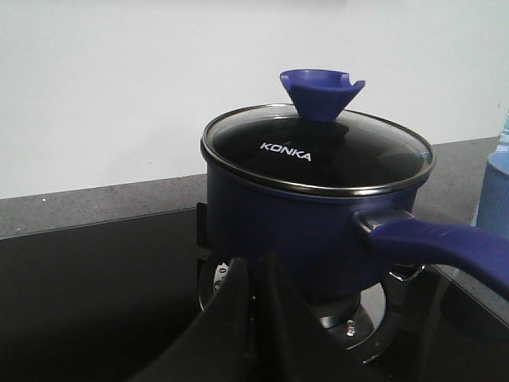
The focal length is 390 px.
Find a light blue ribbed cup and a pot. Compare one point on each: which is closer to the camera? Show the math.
Light blue ribbed cup: pixel (494, 203), depth ≈ 39.0 cm
Pot: pixel (313, 186), depth ≈ 21.9 cm
Depths: 21.9 < 39.0
Answer: pot
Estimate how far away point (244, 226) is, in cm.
25.2
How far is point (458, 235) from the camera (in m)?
0.180
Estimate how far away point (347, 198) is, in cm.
22.1
